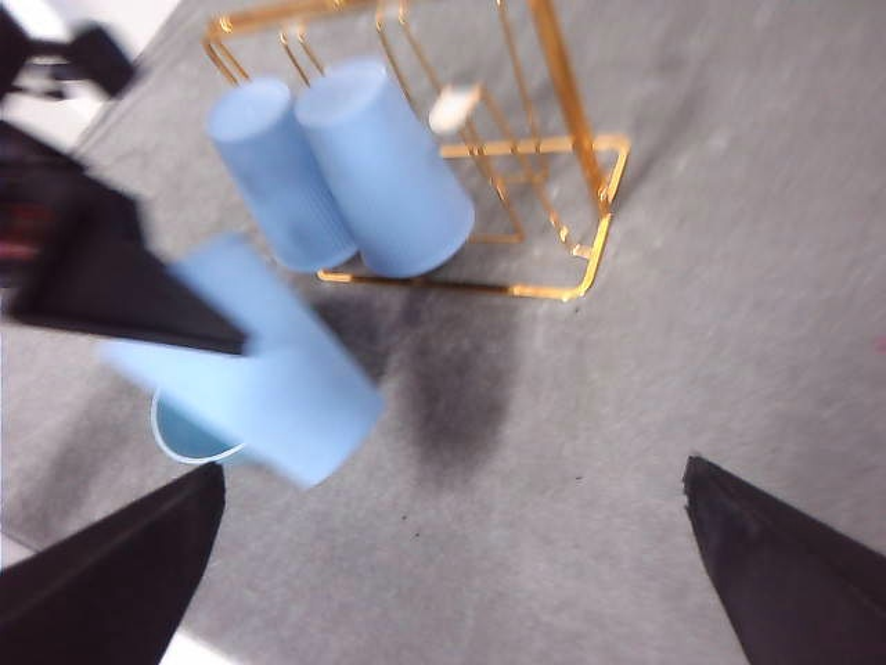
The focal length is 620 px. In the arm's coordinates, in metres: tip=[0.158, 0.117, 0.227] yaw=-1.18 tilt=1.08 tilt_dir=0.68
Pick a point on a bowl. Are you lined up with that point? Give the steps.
Bowl: pixel (187, 434)
Spot straight below the gripper: (676, 657)
Offset right in the picture ~ -0.278 m
Offset up in the picture ~ 0.141 m
Picture right, in the arm's axes = (cos(yaw), sin(yaw)) = (cos(-1.18), sin(-1.18)) = (0.381, -0.925)
Picture up, in the arm's axes = (-sin(yaw), cos(yaw)) = (0.925, 0.381)
Move = offset right * picture right + offset up * picture up = -0.278 * (0.381, -0.925) + 0.141 * (0.925, 0.381) = (0.025, 0.311) m
New position = tip + move = (0.158, 0.117) + (0.025, 0.311) = (0.183, 0.428) m
Length of the move = sqrt(0.025**2 + 0.311**2) = 0.312 m
Lined up (within 0.02 m)? 0.312 >= 0.02, so no
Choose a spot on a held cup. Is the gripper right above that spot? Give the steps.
Held cup: pixel (242, 395)
Spot straight below the gripper: (676, 657)
Offset right in the picture ~ -0.115 m
Offset up in the picture ~ 0.072 m
Picture right, in the arm's axes = (cos(yaw), sin(yaw)) = (cos(-1.18), sin(-1.18)) = (0.381, -0.925)
Picture up, in the arm's axes = (-sin(yaw), cos(yaw)) = (0.925, 0.381)
Move = offset right * picture right + offset up * picture up = -0.115 * (0.381, -0.925) + 0.072 * (0.925, 0.381) = (0.023, 0.134) m
New position = tip + move = (0.158, 0.117) + (0.023, 0.134) = (0.181, 0.251) m
Length of the move = sqrt(0.023**2 + 0.134**2) = 0.136 m
Lined up (within 0.02 m)? 0.136 >= 0.02, so no
